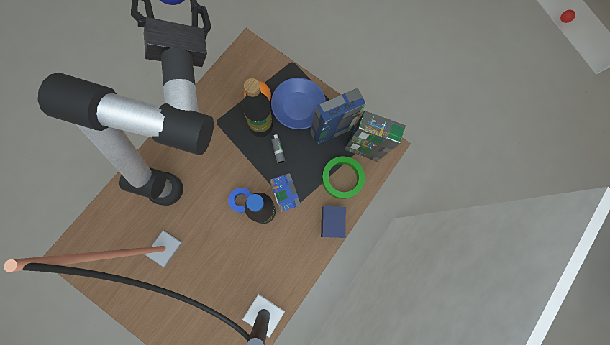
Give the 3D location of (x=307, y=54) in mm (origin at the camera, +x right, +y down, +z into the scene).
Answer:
(14, -671, 1829)

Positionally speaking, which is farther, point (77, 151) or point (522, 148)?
point (522, 148)

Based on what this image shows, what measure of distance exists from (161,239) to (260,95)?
16.29 inches

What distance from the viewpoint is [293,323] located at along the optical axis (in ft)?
5.102

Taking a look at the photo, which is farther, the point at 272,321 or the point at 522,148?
the point at 522,148

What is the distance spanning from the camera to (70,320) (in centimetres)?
150.0

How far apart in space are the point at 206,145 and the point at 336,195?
39.2 cm

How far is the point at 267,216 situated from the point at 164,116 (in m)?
0.295

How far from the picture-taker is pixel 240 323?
2.452ft

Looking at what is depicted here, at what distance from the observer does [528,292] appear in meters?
0.567

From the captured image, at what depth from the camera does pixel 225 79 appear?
33.80 inches

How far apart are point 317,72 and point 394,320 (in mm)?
1337

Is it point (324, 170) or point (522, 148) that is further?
point (522, 148)

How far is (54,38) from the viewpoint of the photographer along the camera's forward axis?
175.8 cm

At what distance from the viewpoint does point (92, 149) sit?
5.434 ft

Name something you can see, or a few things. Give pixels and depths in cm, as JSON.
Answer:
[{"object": "box", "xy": [337, 116], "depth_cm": 66.5}, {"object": "block", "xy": [333, 221], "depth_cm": 76.5}]

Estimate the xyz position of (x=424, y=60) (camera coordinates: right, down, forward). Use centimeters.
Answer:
(69.2, -65.1, 186.6)

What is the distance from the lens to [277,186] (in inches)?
31.84
